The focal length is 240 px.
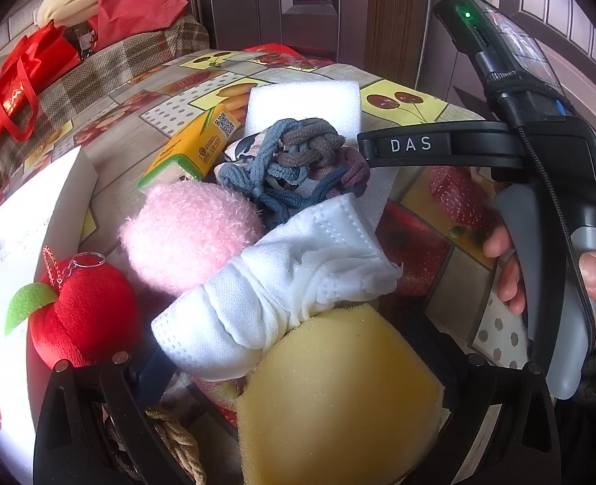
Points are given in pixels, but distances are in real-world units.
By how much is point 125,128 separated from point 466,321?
0.411 meters

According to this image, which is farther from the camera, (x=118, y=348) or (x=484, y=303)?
(x=484, y=303)

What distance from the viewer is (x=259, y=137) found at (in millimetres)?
136

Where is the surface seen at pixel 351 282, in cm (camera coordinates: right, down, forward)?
(1.7, 1.3, 7.6)

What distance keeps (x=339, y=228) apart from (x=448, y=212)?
4.65 inches

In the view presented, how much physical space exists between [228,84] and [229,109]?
0.304ft

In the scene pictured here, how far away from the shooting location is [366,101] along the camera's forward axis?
248 millimetres

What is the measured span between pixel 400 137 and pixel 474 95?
52.6cm

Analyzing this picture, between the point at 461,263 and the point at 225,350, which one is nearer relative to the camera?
the point at 225,350

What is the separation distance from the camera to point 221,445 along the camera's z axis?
0.261 ft

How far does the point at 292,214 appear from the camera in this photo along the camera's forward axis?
116 mm

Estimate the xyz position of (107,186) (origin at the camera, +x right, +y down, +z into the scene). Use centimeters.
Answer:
(-18.6, -5.5, 18.2)

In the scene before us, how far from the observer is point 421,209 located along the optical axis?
0.154m

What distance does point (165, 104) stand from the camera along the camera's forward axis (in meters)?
0.270

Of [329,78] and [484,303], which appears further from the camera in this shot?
[329,78]

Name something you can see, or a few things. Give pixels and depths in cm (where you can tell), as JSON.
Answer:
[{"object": "yellow carton", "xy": [193, 144], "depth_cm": 13.6}, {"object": "white box", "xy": [31, 203]}, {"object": "pink fluffy ball", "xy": [190, 231], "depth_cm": 9.6}, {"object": "crumpled white mask", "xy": [285, 291], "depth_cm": 7.7}, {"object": "yellow sponge", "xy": [340, 398]}, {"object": "braided rope", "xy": [177, 442]}]

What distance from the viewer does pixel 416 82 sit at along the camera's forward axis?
0.361 meters

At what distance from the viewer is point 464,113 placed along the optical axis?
0.241 metres
